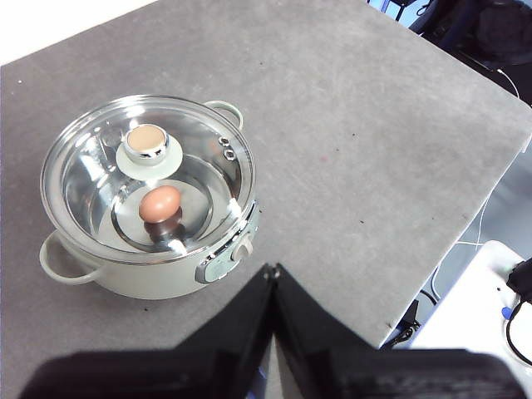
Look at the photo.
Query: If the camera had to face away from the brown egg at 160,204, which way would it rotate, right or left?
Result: Right.
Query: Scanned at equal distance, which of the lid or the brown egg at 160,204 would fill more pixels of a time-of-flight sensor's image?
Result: The lid.
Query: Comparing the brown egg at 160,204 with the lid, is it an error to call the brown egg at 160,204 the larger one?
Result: Yes.
